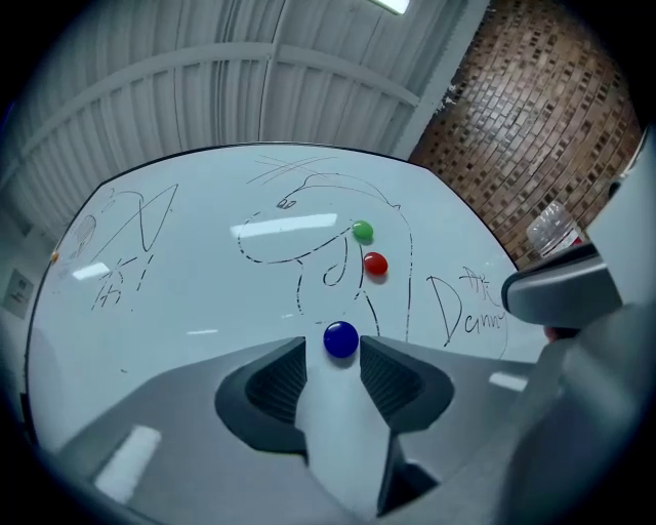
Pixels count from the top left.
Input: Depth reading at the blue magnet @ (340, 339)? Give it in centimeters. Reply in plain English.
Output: Its depth is about 11.7 cm.
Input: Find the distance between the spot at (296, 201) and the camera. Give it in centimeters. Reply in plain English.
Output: Maybe 21.4 cm.
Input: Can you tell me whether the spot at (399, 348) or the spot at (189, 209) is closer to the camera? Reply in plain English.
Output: The spot at (399, 348), it seems.
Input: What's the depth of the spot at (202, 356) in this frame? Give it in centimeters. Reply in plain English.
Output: Close to 9.0 cm.
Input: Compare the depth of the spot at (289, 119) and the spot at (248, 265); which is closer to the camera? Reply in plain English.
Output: The spot at (248, 265), it seems.
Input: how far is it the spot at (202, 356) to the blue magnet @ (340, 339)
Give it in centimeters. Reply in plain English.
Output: Around 11.3 cm.
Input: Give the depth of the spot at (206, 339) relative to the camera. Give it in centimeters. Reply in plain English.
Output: It's roughly 9.8 cm from the lens.
